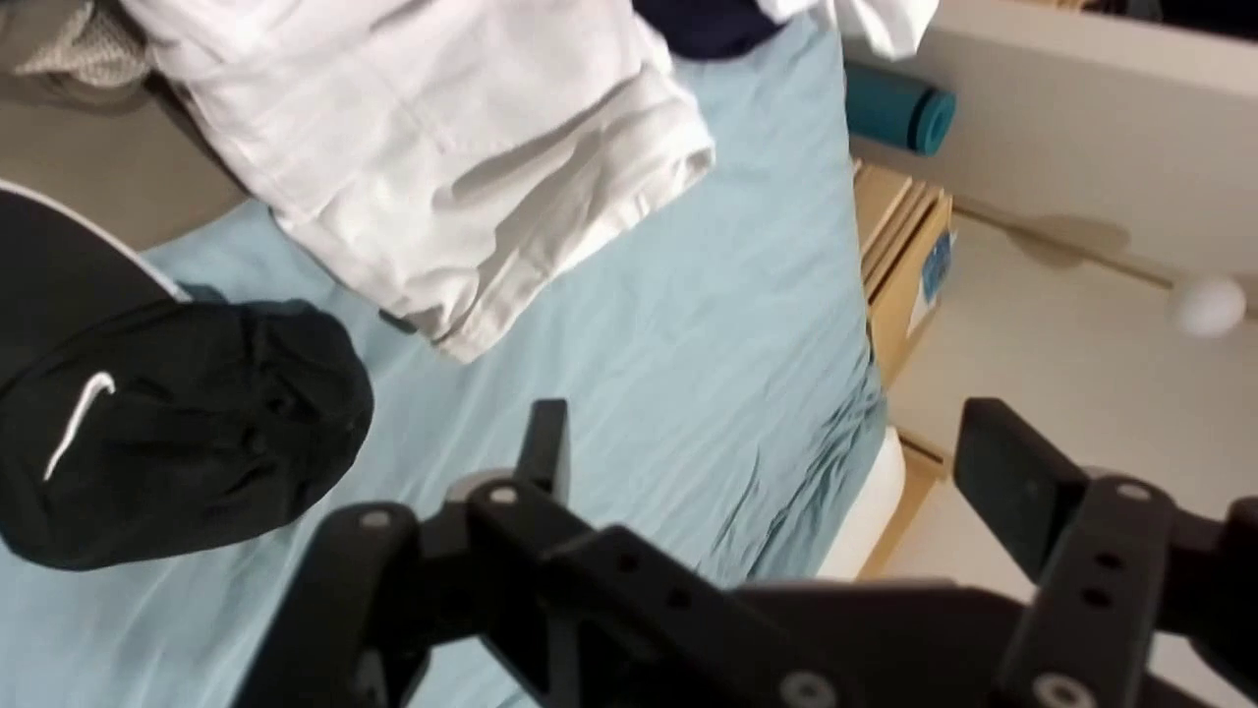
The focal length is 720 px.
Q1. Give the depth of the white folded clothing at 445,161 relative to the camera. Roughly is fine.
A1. 430 millimeters

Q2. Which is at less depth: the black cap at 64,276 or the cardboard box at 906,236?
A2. The black cap

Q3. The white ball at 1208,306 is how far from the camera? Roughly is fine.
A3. 1677 millimeters

